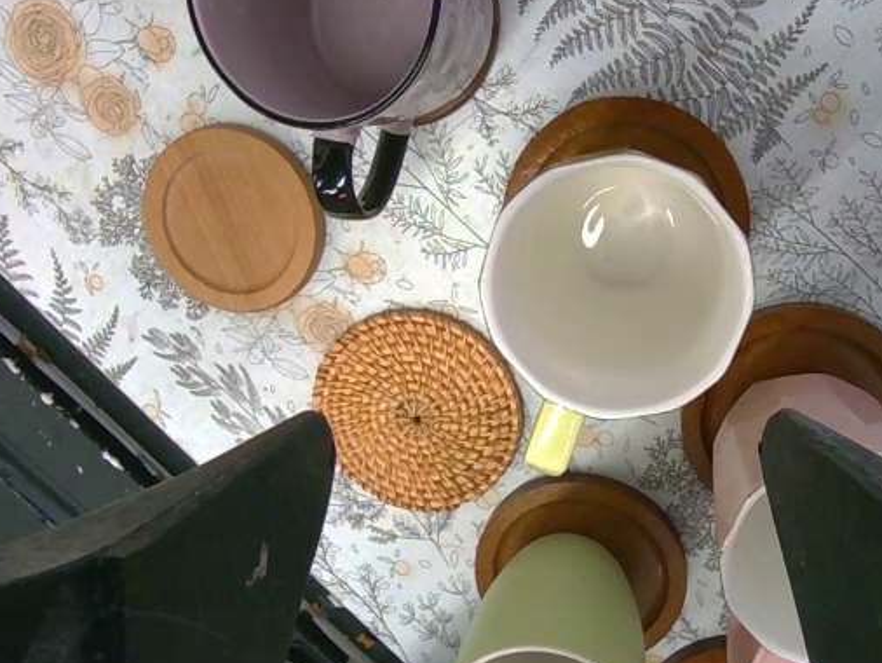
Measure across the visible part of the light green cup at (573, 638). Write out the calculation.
Actual span ≈ 7.4 cm
Edge pixels: (466, 638), (642, 638)
Span in the image = 642 - 466 = 176 px
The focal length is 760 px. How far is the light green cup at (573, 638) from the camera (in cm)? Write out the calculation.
Distance from the camera = focal length × actual span / span in the image = 760 × 7.4 / 176 = 32.0 cm
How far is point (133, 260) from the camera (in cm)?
38.2
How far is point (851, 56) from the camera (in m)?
0.31
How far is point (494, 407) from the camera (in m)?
0.37
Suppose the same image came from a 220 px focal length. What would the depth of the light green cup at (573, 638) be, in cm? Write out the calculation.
Distance from the camera = focal length × actual span / span in the image = 220 × 7.4 / 176 = 9.2 cm
